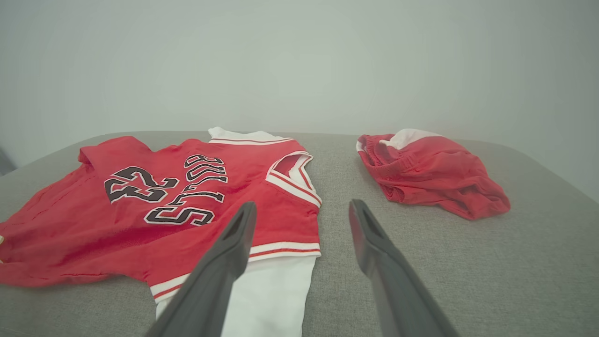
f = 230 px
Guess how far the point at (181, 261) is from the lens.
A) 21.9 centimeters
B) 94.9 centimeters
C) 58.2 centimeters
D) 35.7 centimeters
A
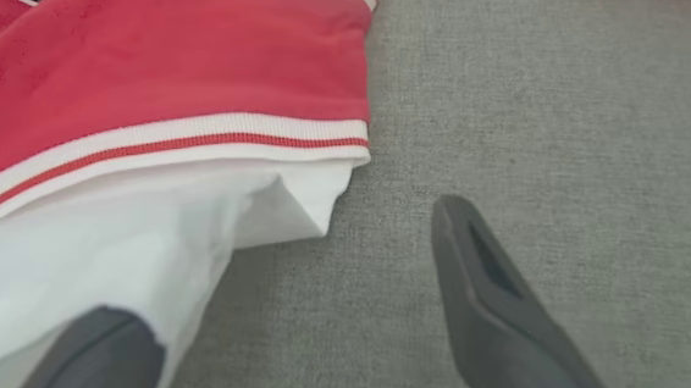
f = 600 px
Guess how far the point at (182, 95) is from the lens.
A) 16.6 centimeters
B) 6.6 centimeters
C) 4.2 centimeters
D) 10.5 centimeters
A
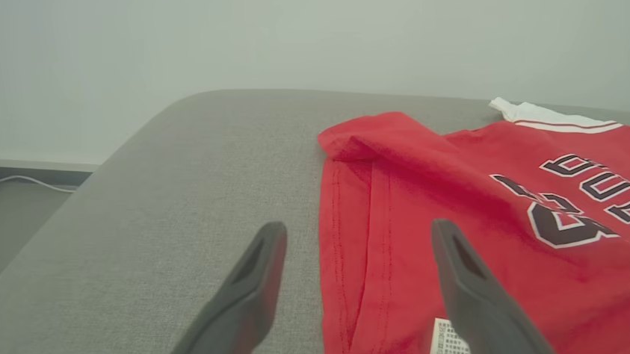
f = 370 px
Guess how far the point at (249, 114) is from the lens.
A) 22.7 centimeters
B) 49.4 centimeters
B
